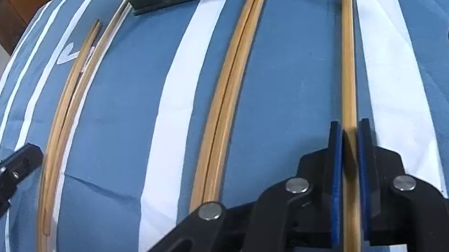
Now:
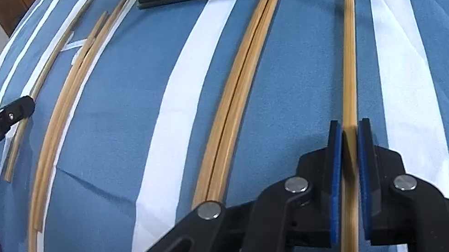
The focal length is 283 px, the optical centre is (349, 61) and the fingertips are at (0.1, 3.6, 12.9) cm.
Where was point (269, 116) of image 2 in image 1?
[262, 111]
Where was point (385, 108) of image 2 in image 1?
[371, 93]
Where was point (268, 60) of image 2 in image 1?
[259, 55]
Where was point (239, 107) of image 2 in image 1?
[231, 103]
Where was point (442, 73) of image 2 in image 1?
[427, 56]
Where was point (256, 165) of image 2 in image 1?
[252, 160]
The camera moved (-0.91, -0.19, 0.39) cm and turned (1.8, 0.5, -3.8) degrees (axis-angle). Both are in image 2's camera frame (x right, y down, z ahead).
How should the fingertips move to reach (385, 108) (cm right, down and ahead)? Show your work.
Same point in image 1: (371, 93)
Lens distortion: small
Corrected for the turn = (371, 93) rotated by (-1.8, -0.5, 3.8) degrees = (366, 103)
Parallax in x = 366 − 385 = -19 px
Pixels from centre = 366 − 349 = 17 px
Depth = (focal length × move right − pixels from centre × move ahead) ÷ parallax = (283 × (-0.91) − 17 × 0.39) ÷ (-19) = (-257.53 − 6.63) ÷ (-19) = -264.16 ÷ (-19) = 13.9 cm
Right of the camera = (x − centre x) × depth ÷ focal length = (385 − 349) × 13.9 ÷ 283 = 1.8 cm
Down from the camera = (y − centre y) × depth ÷ focal length = (108 − 61) × 13.9 ÷ 283 = 2.3 cm
Offset = (right, down, depth) − fingertips = (1.8, 2.3, 13.9) − (0.1, 3.6, 12.9) = (1.7, -1.3, 1.0) cm
Would closing now pinch that exact spot? maybe
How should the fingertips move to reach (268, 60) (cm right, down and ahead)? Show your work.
Same point in image 1: (259, 55)
Lens distortion: too large to triangulate
Depth by eye ≈ 16.3 cm
Right of the camera = (x − centre x) × depth ÷ focal length = (268 − 349) × 16.3 ÷ 283 = -4.7 cm
Down from the camera = (y − centre y) × depth ÷ focal length = (60 − 61) × 16.3 ÷ 283 = -0.1 cm
Offset = (right, down, depth) − fingertips = (-4.7, -0.1, 16.3) − (0.1, 3.6, 12.9) = (-4.8, -3.7, 3.4) cm
Would closing now pinch that exact spot? no
